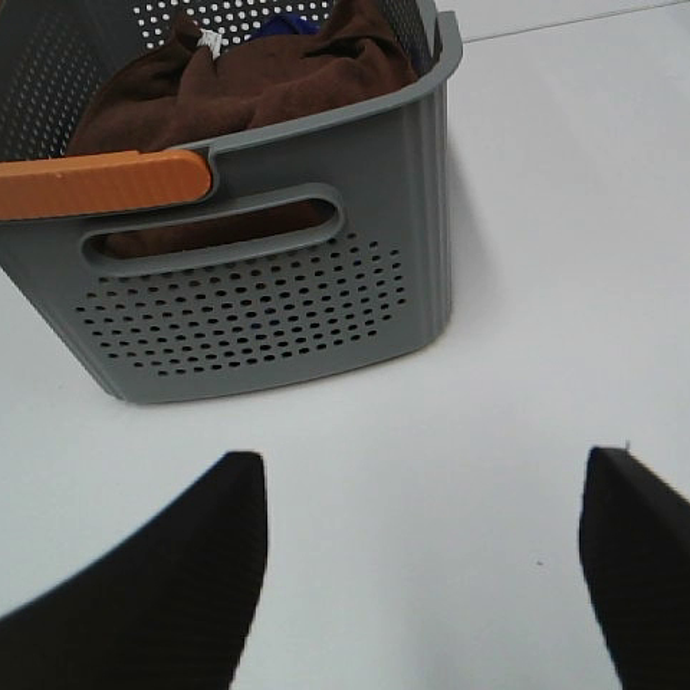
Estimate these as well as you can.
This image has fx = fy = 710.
Input: Which way, right or left, should a helper shove the orange handle, as seen by the camera, so the gap between it and the gripper shrinks?
Output: right
Input: If the image were rotated a full 360 degrees, which side would the orange handle be on, right or left?
Output: left
